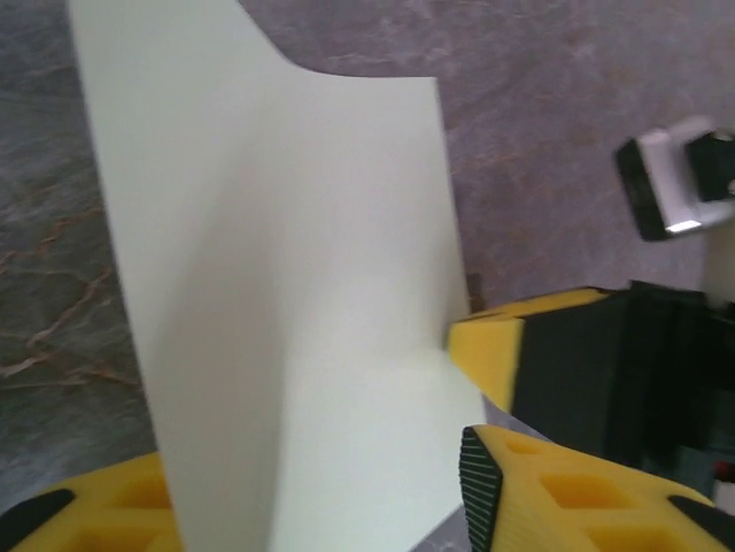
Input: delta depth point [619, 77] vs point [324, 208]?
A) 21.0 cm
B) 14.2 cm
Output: B) 14.2 cm
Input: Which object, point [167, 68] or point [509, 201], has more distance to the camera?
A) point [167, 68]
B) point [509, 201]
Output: B) point [509, 201]
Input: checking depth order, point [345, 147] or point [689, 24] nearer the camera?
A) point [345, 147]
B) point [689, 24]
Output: A) point [345, 147]
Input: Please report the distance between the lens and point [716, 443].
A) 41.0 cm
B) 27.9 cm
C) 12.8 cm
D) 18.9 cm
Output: C) 12.8 cm
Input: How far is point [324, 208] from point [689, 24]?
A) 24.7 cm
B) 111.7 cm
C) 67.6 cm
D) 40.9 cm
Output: D) 40.9 cm
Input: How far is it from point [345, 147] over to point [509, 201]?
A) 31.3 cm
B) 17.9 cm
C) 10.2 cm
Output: C) 10.2 cm
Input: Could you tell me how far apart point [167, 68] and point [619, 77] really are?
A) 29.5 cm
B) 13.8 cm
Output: A) 29.5 cm
